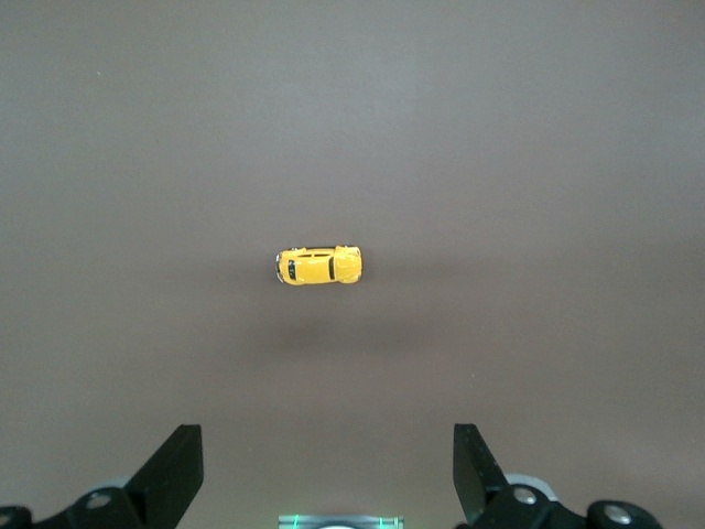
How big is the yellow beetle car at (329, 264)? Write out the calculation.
True size ≈ 10.9 cm
Opposite edges: (276, 267), (361, 263)
Apparent size = √((361 - 276)² + (267 - 263)²) = 85 px
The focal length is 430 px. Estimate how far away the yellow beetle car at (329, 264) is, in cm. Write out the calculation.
Distance = focal length · true size / apparent size = 430 · 10.9 / 85 = 55.1 cm
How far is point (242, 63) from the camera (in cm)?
50.6
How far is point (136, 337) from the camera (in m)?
0.59
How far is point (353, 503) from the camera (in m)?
0.66
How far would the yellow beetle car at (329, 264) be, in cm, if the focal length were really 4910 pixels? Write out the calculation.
Distance = focal length · true size / apparent size = 4910 · 10.9 / 85 = 629.6 cm
